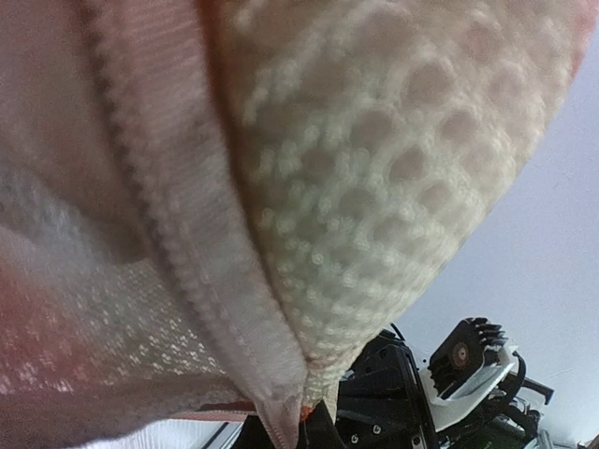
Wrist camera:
Which is nearer to us in this shot, the point at (533, 239) or the point at (372, 388)?
A. the point at (533, 239)
B. the point at (372, 388)
Answer:
B
What's the camera's distance to the point at (531, 239)?
A. 21.1 in
B. 54.5 in
C. 33.9 in
D. 87.5 in
Answer:
A
Tell me how far into the scene the point at (460, 312) sits, measured from the camera.
A. 113.2 in
B. 52.6 in
C. 24.5 in
Answer:
C
Depth reading at the point at (497, 229)?
A. 35.0 in
B. 22.1 in
Answer:
B
